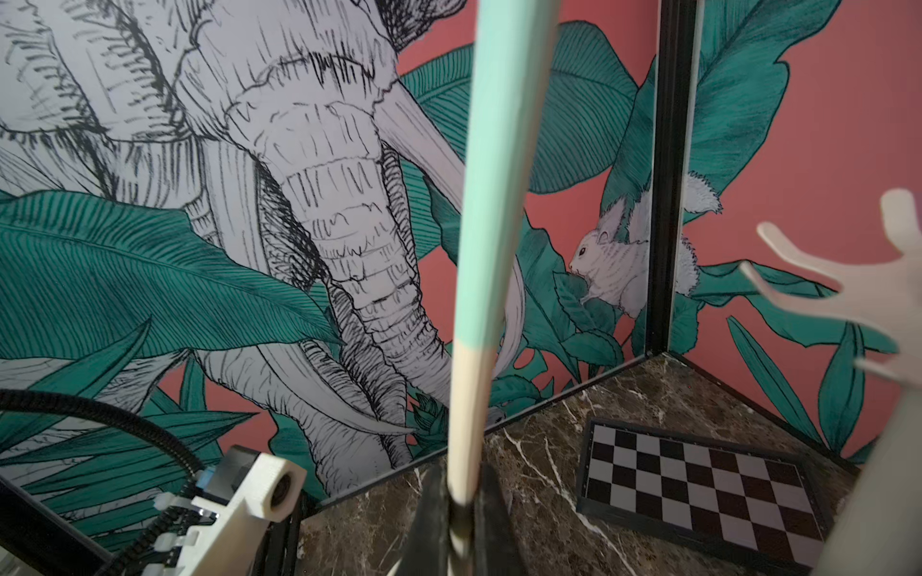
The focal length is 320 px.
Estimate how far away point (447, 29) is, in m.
0.36
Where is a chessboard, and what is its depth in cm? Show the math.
Location: (725, 498)
Edge pixels: (693, 547), (715, 440)
Size in the image = √((715 − 693)² + (547 − 440)²) = 109 px
True size ≈ 12.9 cm
Distance from the camera = focal length × true size / size in the image = 320 × 12.9 / 109 = 37.9 cm
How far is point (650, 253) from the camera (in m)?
0.59
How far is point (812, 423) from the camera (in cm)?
44.8
